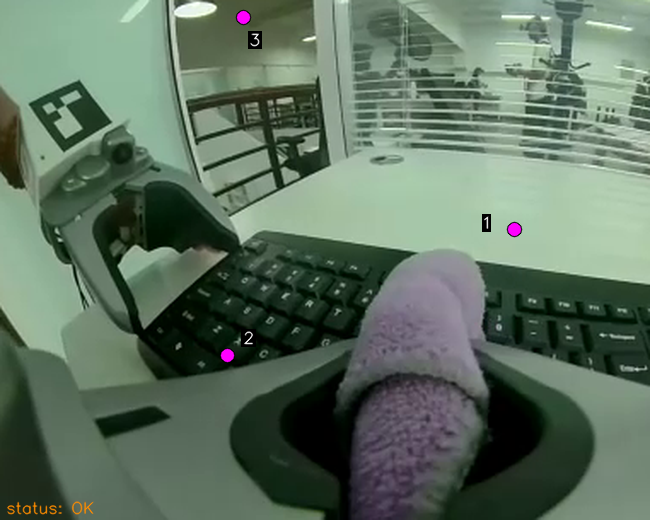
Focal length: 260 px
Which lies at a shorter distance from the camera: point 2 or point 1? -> point 2
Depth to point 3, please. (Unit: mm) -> approx. 2495 mm
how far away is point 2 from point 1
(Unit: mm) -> approx. 260 mm
